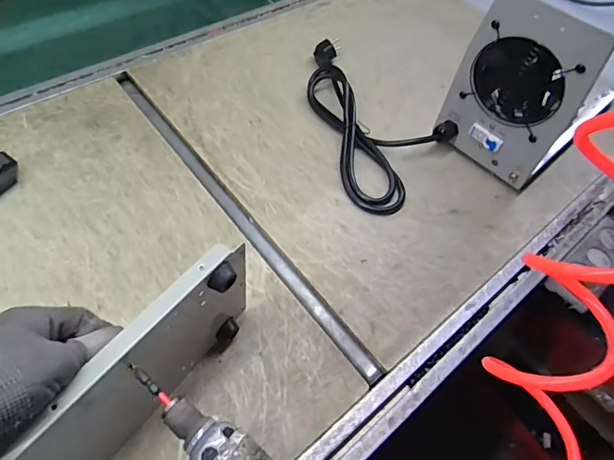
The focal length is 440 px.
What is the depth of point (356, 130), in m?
0.656
